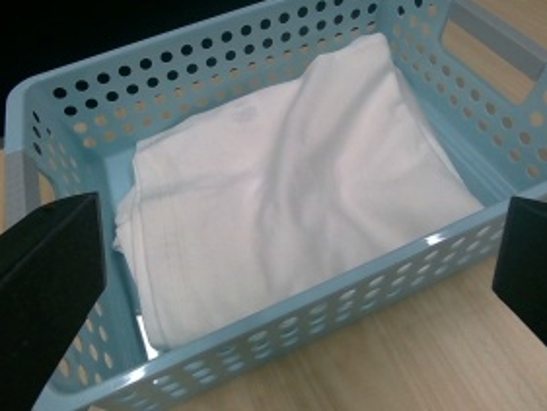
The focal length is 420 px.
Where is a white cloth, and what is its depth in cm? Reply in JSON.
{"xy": [298, 180], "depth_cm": 26.3}
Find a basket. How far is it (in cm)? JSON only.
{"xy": [530, 145], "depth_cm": 25.7}
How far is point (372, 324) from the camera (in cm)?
23.9
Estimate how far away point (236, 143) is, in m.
0.305
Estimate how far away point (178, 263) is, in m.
0.245
